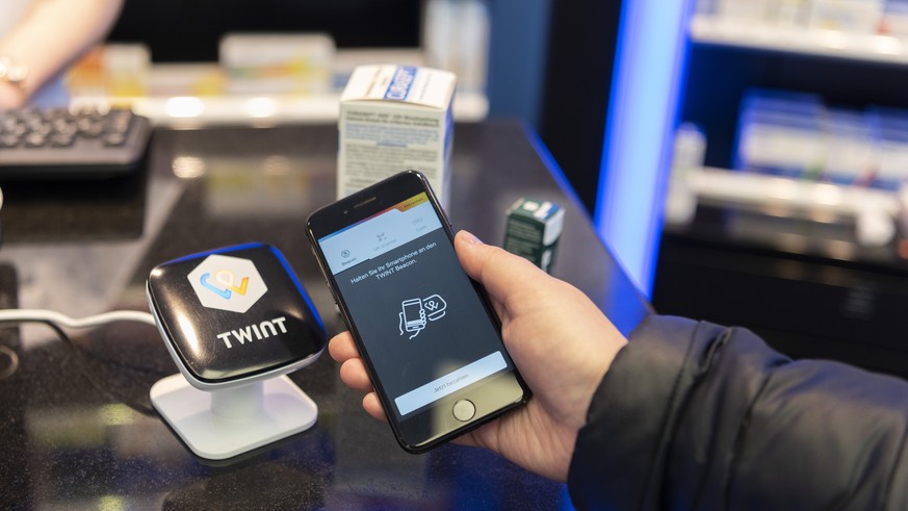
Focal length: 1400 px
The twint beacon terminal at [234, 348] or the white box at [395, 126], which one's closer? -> the twint beacon terminal
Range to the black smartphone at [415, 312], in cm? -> about 81 centimeters
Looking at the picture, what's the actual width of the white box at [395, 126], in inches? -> about 3 inches
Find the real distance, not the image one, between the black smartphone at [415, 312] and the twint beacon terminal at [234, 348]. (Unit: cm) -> about 11 centimeters
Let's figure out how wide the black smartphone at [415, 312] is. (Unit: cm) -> about 8 centimeters
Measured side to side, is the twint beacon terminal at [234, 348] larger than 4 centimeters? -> yes
